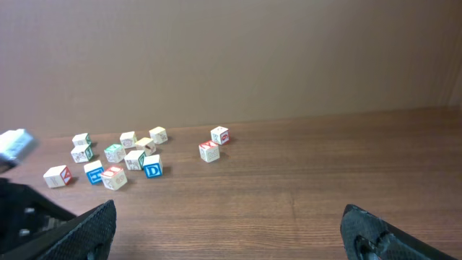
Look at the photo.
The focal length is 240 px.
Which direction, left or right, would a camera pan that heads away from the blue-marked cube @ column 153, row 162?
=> right
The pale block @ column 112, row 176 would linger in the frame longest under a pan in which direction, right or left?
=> left
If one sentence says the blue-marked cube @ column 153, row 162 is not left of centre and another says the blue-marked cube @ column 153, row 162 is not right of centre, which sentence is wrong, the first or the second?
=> the first
